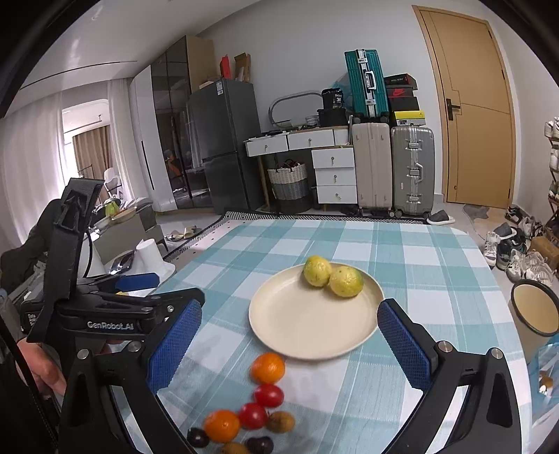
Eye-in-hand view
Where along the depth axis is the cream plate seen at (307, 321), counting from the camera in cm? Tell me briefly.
The distance between the lens and the cream plate seen at (307, 321) is 30.8 centimeters.

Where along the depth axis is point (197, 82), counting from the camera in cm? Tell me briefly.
The distance between the lens and point (197, 82) is 203.1 centimeters.

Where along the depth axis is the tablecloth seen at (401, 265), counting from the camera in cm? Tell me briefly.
The distance between the lens and the tablecloth seen at (401, 265) is 39.1 centimeters.

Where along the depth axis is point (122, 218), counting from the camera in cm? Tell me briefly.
The distance between the lens and point (122, 218) is 107.3 centimeters.

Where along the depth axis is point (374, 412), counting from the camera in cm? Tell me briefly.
The distance between the lens and point (374, 412) is 16.5 centimeters.

